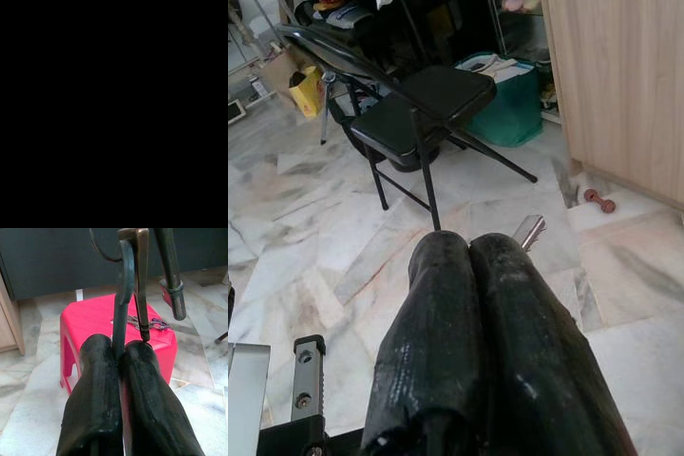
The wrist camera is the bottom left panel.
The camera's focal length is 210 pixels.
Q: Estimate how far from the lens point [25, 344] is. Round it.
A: 1.12 m
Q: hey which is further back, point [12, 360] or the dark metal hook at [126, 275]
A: Point [12, 360]
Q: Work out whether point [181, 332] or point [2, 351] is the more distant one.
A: Point [181, 332]
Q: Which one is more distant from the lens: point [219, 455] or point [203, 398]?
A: Point [203, 398]
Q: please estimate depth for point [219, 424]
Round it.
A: 0.89 m
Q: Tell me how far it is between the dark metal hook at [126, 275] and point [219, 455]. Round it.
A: 0.94 m
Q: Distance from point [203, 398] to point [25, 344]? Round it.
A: 0.92 m
